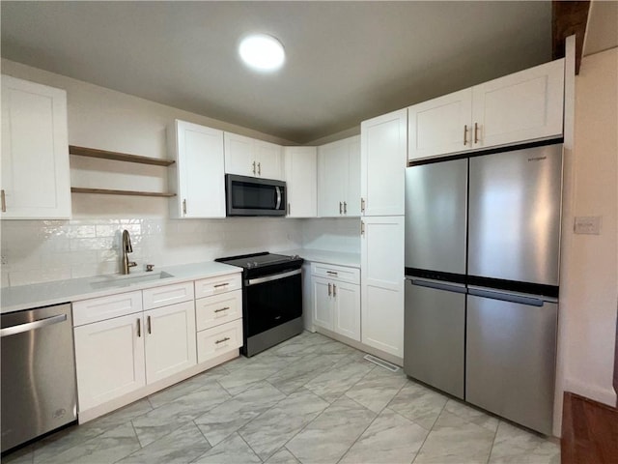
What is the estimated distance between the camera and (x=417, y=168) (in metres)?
2.06

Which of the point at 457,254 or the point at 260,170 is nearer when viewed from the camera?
the point at 457,254

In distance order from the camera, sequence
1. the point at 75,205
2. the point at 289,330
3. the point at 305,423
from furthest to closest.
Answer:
1. the point at 289,330
2. the point at 75,205
3. the point at 305,423

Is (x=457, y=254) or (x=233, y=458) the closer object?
(x=233, y=458)

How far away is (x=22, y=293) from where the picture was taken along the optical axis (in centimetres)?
173

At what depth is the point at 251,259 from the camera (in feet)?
10.1

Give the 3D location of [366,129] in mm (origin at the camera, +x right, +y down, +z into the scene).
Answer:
(547, -980, 2502)

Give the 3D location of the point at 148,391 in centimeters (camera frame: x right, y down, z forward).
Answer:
(-128, 126, 208)

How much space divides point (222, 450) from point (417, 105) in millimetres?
2777

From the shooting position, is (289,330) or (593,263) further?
(289,330)

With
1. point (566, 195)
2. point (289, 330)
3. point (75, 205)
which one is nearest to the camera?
point (566, 195)

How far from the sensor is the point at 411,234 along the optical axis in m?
2.12

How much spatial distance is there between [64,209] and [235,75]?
62.3 inches

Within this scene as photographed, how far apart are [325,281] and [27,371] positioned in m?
2.38

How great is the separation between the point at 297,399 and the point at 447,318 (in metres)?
1.30

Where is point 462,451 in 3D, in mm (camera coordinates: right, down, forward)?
(903, 1296, 1549)

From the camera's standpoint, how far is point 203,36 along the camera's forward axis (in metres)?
1.65

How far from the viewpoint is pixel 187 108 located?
2725 mm

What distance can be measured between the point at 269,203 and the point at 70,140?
180 cm

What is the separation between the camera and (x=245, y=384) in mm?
2221

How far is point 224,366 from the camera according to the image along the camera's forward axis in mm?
2492

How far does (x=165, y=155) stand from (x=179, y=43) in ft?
3.81

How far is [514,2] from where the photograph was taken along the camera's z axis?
141cm
